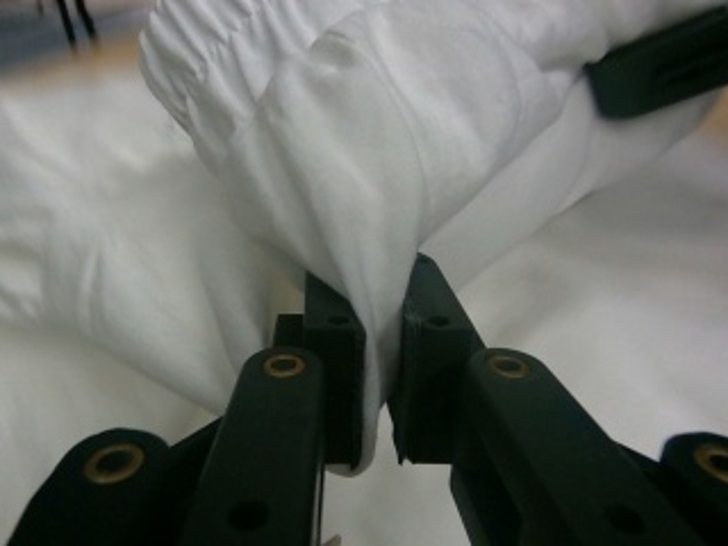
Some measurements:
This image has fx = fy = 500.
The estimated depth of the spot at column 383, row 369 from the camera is 0.090 meters.
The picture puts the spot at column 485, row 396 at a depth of 0.069 meters.
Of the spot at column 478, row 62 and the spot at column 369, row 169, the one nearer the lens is the spot at column 369, row 169.
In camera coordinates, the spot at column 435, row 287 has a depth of 0.094 meters.
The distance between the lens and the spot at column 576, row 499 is 0.055 meters.
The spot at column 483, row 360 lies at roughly 0.075 meters from the camera.
